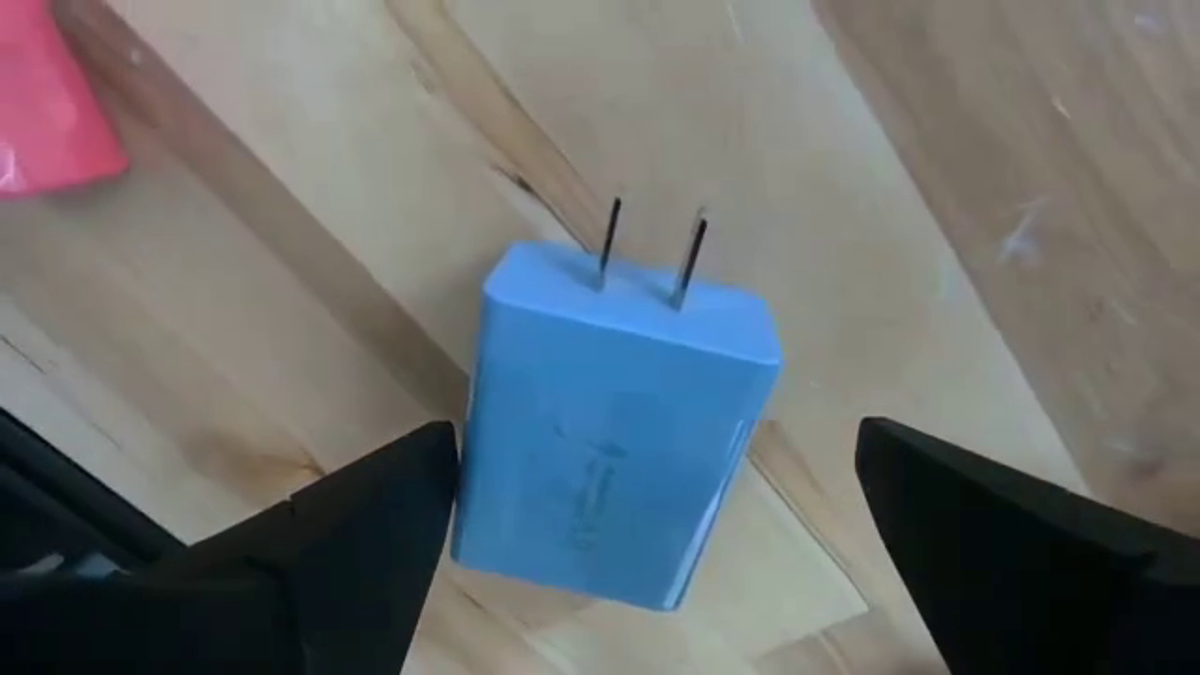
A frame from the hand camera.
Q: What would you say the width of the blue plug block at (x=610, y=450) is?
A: Roughly 4.4 centimeters.
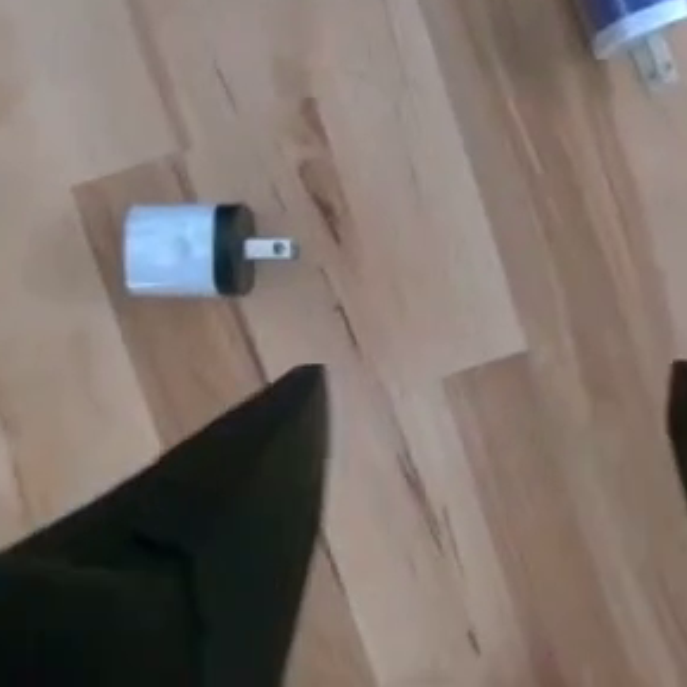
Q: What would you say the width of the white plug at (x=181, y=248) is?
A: Roughly 2.9 centimeters.
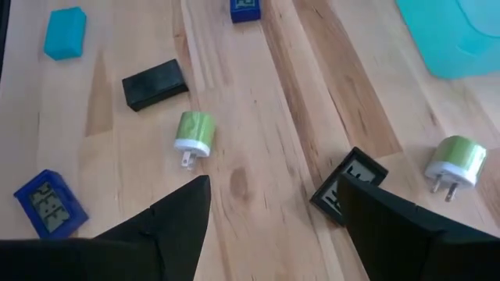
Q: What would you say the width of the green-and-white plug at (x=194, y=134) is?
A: Roughly 3.2 centimeters.
